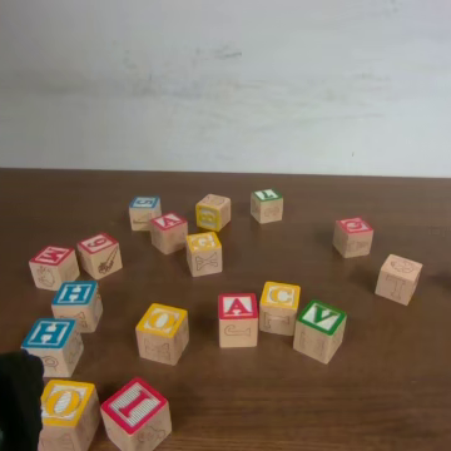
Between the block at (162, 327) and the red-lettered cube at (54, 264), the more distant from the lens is the red-lettered cube.
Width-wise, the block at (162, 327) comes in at 0.041 metres.
